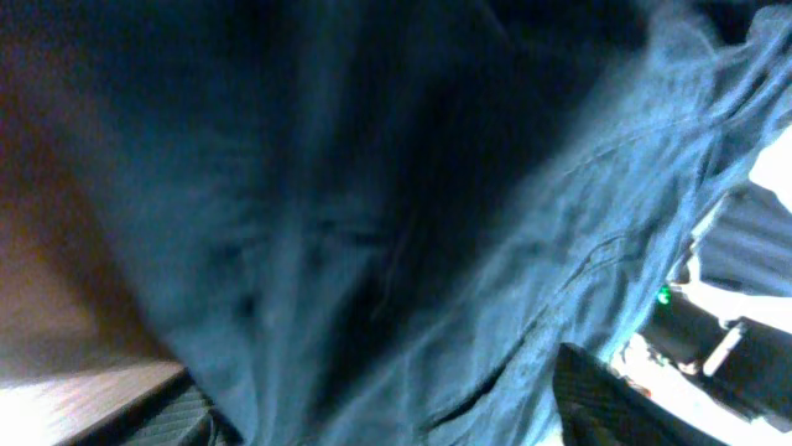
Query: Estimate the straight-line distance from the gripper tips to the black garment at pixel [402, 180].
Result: Estimated at 46 mm.
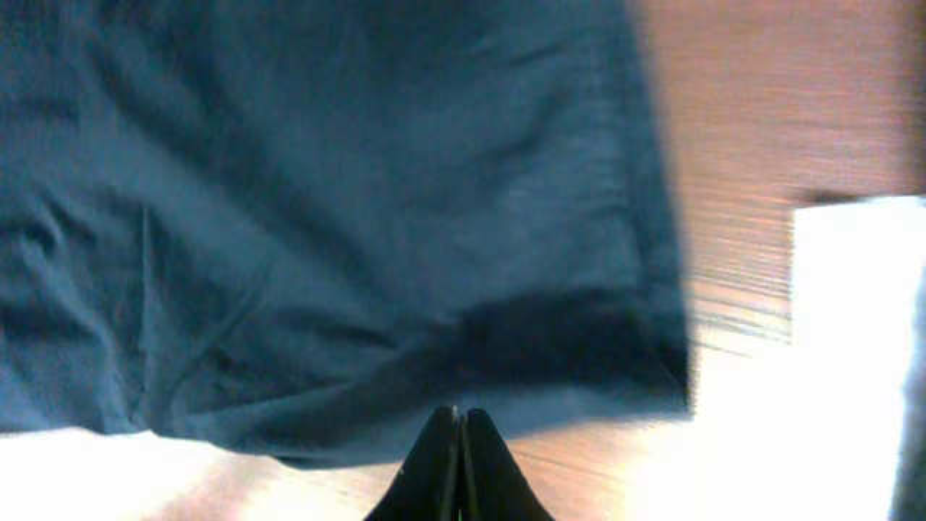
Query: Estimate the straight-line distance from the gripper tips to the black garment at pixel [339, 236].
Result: Estimated at 173 mm.
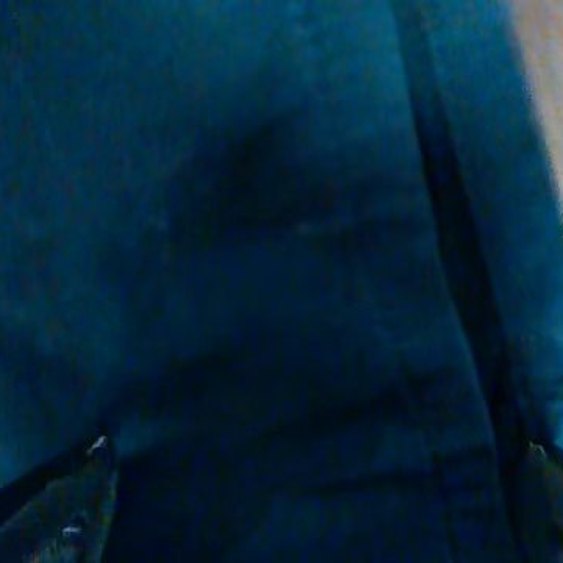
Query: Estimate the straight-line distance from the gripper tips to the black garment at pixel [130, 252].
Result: Estimated at 53 mm.
